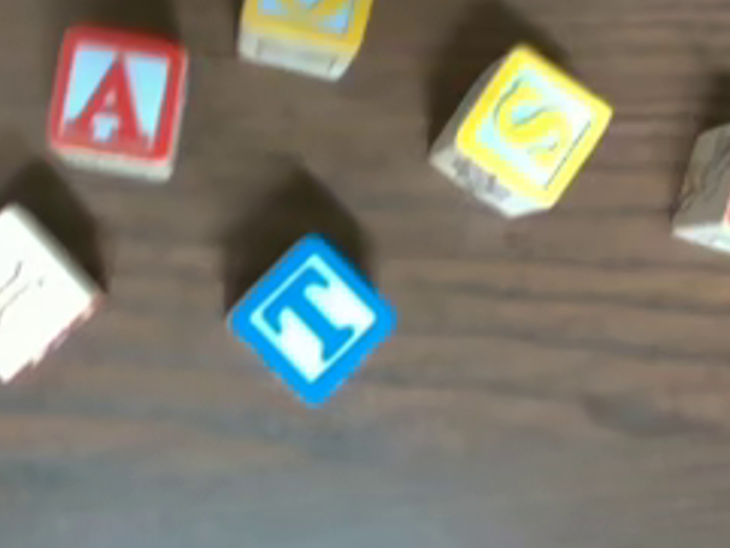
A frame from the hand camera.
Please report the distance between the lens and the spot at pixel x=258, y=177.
26.5 cm
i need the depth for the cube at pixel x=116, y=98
23.0 cm
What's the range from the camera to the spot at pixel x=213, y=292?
26.3 cm
